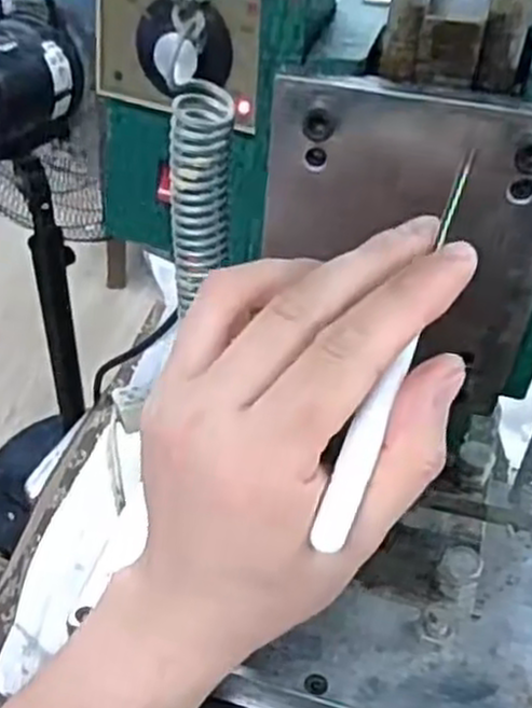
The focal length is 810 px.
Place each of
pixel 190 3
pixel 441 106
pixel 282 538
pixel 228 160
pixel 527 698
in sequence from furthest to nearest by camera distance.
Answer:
1. pixel 527 698
2. pixel 228 160
3. pixel 190 3
4. pixel 441 106
5. pixel 282 538

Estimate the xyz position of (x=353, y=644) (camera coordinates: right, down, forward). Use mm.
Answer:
(48, 158, 424)

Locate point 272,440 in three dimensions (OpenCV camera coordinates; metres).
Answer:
(0.002, 0.026, 0.237)

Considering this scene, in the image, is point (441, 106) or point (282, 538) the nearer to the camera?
point (282, 538)

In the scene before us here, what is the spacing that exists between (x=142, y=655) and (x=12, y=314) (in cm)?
179.9

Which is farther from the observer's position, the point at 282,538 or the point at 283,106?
the point at 283,106

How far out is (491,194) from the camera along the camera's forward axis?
0.930 ft

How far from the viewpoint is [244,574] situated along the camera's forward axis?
9.90 inches

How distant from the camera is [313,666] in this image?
414 millimetres

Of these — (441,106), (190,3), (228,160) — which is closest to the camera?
(441,106)

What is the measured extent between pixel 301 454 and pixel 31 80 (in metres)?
0.956

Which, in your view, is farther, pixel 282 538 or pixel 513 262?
pixel 513 262

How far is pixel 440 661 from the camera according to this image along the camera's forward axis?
0.421 metres

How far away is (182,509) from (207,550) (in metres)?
0.015

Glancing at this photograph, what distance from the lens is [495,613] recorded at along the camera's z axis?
446 millimetres

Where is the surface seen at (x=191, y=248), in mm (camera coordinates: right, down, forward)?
(-33, -44, 362)

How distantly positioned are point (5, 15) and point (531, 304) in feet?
3.316

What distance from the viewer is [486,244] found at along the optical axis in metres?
0.293

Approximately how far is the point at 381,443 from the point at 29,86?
950 mm

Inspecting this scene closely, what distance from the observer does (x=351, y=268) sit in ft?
0.834

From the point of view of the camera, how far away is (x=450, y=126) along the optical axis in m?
0.276

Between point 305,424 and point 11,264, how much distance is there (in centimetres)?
188.4

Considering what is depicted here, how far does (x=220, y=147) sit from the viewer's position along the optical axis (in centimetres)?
33.7
